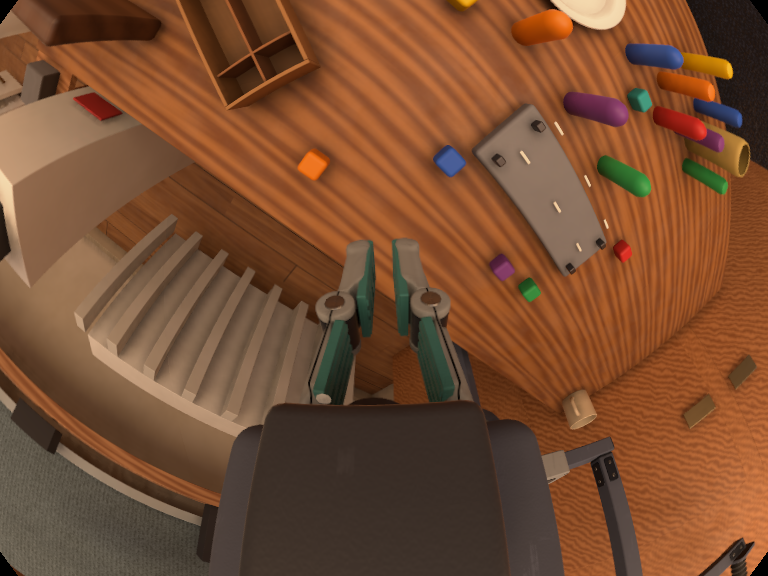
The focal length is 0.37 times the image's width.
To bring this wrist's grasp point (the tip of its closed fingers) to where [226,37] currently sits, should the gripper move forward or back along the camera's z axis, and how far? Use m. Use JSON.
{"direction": "forward", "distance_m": 0.040}

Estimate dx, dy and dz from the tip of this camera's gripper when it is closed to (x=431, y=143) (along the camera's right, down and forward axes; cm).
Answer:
(5.1, -14.9, 13.4)

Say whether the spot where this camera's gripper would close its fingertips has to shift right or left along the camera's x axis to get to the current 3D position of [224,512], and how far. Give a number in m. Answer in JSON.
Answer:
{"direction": "left", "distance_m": 0.032}

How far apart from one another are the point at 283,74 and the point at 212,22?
139mm

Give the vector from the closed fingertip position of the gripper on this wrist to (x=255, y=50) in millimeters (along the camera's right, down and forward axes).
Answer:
(-114, -204, 31)

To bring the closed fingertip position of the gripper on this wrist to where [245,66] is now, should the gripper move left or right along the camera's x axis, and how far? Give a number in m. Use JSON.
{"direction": "left", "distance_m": 0.135}

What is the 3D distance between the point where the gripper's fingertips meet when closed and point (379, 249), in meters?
0.22

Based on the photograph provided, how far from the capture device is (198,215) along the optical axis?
3.429 ft

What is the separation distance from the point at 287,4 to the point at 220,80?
97 millimetres

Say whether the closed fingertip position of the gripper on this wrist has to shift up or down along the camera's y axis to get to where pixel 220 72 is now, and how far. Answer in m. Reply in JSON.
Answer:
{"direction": "up", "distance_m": 0.203}

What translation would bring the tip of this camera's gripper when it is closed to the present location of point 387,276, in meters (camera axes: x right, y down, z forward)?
(0.005, -0.010, 0.246)

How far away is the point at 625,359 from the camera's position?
22.31 inches

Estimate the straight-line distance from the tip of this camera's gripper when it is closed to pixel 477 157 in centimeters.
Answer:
20.7

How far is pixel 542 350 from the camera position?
0.50 m

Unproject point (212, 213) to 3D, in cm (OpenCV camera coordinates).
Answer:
(-75.4, -32.7, 104.6)

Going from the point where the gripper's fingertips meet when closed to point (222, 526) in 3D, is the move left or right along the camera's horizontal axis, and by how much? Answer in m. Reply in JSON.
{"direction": "left", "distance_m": 0.032}

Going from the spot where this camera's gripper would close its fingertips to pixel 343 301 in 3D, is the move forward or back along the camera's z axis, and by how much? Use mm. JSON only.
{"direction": "back", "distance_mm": 34}

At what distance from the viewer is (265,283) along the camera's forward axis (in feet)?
4.25

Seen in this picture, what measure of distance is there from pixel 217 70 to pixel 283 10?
0.285 ft

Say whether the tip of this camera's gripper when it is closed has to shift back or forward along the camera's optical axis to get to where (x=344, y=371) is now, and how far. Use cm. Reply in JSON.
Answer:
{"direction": "back", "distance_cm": 4.0}
